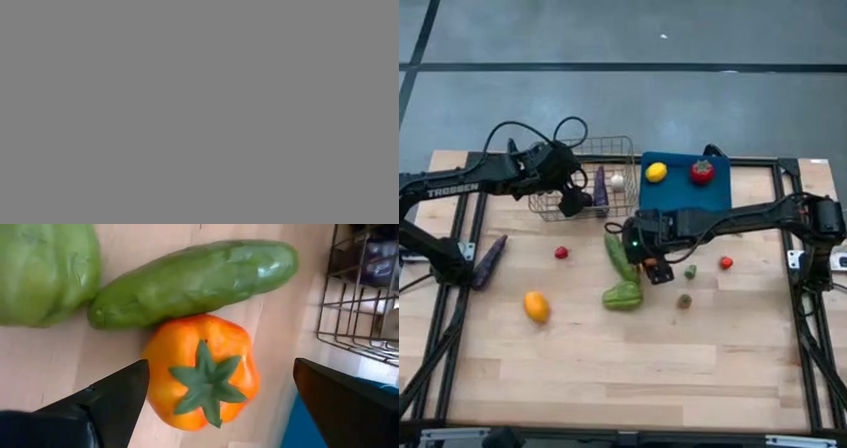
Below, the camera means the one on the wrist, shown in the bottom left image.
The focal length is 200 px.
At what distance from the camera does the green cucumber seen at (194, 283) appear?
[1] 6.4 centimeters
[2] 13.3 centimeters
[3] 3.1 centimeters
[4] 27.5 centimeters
2
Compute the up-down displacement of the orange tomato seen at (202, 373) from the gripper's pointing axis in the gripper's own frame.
down 0.5 centimeters
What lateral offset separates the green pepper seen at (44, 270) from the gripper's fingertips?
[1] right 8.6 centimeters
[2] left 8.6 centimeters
2
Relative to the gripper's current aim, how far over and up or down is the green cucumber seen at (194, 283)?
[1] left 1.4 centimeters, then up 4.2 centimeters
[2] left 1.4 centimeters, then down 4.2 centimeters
1
